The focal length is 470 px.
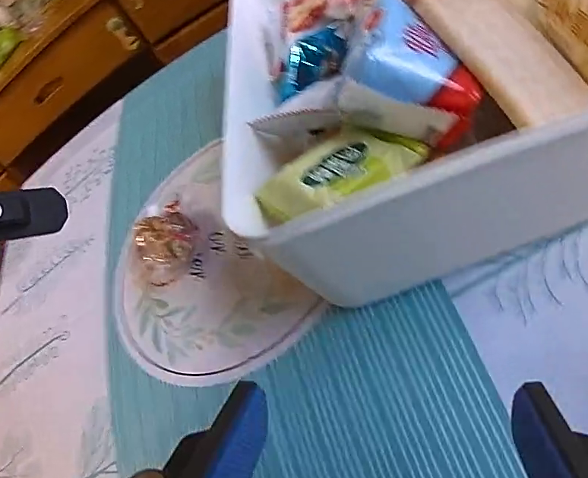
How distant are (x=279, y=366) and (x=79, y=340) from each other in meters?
0.193

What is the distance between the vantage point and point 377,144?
0.689 ft

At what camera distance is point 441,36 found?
207 millimetres

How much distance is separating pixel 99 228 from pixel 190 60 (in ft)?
0.724

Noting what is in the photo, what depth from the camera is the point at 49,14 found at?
0.978 m

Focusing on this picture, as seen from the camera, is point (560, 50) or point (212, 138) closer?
point (560, 50)

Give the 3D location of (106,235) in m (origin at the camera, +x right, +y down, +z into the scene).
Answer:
(-0.168, -0.005, 0.390)

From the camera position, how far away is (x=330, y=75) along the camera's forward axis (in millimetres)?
290

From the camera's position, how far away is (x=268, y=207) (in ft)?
0.672

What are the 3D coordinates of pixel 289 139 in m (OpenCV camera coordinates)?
(-0.004, -0.055, 0.253)

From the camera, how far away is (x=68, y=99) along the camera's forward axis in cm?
94.4

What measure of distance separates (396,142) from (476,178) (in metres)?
0.061

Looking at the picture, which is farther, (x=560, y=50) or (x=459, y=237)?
(x=560, y=50)

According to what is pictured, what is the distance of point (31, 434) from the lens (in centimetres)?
31.9

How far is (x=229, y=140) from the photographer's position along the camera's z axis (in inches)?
8.33

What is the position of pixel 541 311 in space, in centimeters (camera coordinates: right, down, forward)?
(11.3, 3.3, 19.1)

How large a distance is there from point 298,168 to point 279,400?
11.8cm

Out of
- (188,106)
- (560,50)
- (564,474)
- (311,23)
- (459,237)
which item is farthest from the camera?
(188,106)

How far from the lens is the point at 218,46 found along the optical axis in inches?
19.09

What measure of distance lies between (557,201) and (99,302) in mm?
327

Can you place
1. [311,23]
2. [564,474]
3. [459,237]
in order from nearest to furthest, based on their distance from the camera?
[564,474], [459,237], [311,23]

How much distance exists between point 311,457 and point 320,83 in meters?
0.220

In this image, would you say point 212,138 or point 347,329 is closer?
point 347,329
